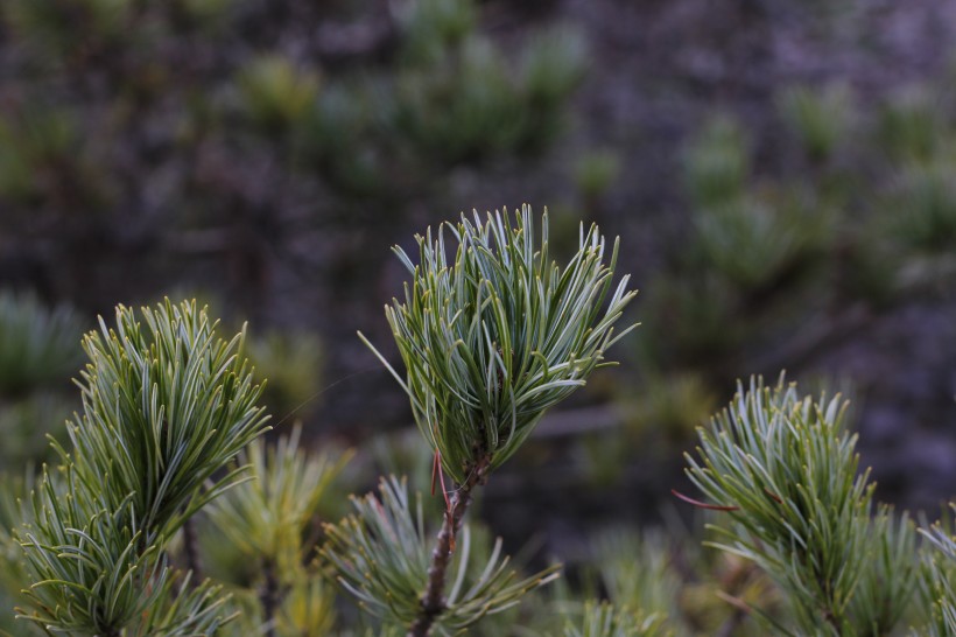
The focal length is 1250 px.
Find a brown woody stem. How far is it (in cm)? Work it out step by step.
Pixel: (444, 550)
Edge pixels: (416, 636), (486, 456)
Span in pixels = √((486 − 416)² + (636 − 456)²) = 193 px
Actual span ≈ 4.9 cm
Distance from the camera = focal length × actual span / span in pixels = 1250 × 4.9 / 193 = 31.7 cm
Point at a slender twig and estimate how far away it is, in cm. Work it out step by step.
Pixel: (191, 551)
Edge pixels: (188, 519), (197, 585)
Span in pixels = √((197 − 188)² + (585 − 519)²) = 67 px
Actual span ≈ 1.8 cm
Distance from the camera = focal length × actual span / span in pixels = 1250 × 1.8 / 67 = 33.6 cm
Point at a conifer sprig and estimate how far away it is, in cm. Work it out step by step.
Pixel: (806, 510)
Edge pixels: (733, 400), (887, 631)
Span in pixels = √((887 − 733)² + (631 − 400)²) = 278 px
Actual span ≈ 7.4 cm
Distance from the camera = focal length × actual span / span in pixels = 1250 × 7.4 / 278 = 33.3 cm
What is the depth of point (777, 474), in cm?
32.9
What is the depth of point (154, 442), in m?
0.297
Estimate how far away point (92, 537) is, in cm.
29.8
